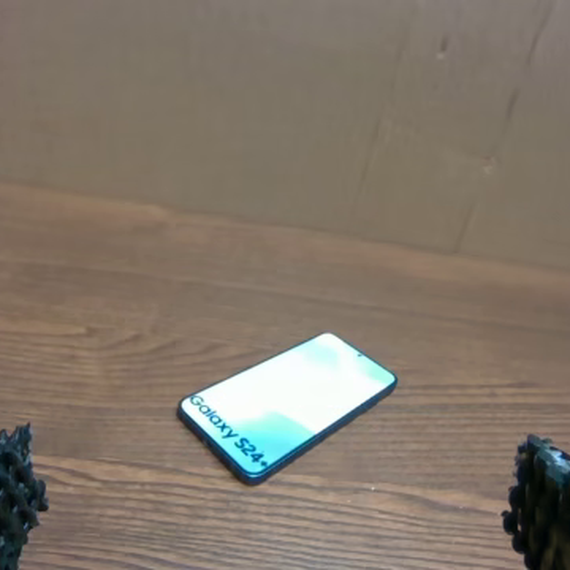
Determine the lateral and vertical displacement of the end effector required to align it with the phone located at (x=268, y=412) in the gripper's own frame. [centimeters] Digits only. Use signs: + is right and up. (-0.6, -14.9)
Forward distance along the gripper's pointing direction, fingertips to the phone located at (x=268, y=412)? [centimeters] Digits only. 19.4
